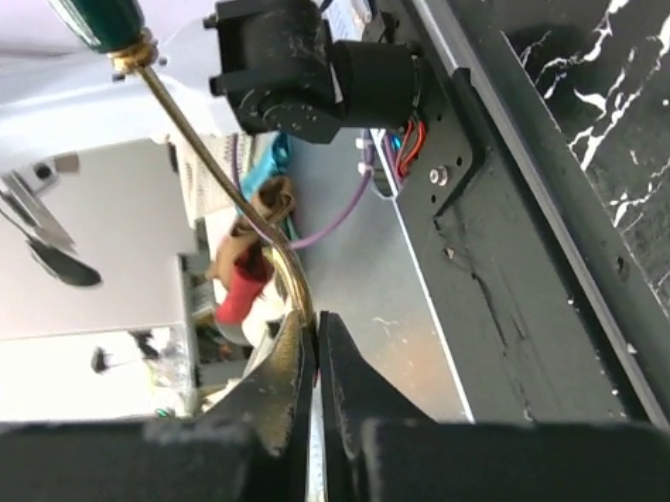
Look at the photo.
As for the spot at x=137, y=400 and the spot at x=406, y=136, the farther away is the spot at x=137, y=400.
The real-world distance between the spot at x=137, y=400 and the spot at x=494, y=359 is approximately 2716 millimeters.
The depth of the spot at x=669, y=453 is 33 millimeters.
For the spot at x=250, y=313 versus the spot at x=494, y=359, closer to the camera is the spot at x=494, y=359.
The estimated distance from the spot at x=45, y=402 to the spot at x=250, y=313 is 2395 millimeters.
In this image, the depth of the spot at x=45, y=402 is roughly 2699 millimeters.
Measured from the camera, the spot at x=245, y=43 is 344 millimeters away.
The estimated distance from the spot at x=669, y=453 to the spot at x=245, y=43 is 351 millimeters.
